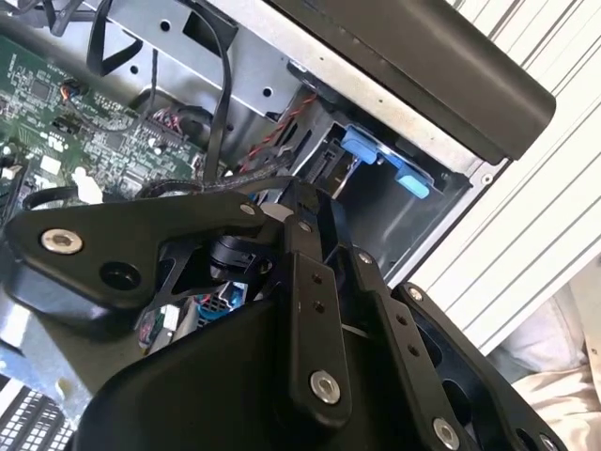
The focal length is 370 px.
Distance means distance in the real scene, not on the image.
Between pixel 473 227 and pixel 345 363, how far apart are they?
341 mm

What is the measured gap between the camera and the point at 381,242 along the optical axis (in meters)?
0.220

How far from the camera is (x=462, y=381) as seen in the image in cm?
9.7

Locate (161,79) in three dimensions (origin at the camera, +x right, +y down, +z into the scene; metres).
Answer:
(-0.106, -0.111, 0.281)

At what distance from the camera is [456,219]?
0.573ft

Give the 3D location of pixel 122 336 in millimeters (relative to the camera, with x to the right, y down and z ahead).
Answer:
(-33, 21, 69)

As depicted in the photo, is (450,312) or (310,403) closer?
(310,403)

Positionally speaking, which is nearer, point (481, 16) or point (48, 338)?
point (48, 338)

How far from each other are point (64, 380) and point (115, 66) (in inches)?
8.97

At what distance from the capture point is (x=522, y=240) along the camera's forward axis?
1.250ft

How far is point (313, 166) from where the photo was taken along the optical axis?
0.176 metres

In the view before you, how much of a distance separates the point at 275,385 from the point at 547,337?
2.539ft

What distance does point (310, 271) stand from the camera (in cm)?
9.4

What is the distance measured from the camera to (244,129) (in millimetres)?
302

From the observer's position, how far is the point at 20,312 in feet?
0.210

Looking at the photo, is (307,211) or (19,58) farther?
(19,58)

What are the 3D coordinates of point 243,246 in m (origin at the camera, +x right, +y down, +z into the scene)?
(-0.016, 0.006, 0.106)

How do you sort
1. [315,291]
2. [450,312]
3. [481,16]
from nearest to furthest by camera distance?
[315,291]
[481,16]
[450,312]

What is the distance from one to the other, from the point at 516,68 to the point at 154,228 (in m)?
0.150

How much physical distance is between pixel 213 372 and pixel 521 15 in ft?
1.135

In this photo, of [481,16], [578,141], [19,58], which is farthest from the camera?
[578,141]

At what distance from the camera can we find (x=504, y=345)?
0.693m

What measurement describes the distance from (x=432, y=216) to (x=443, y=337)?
0.093 meters
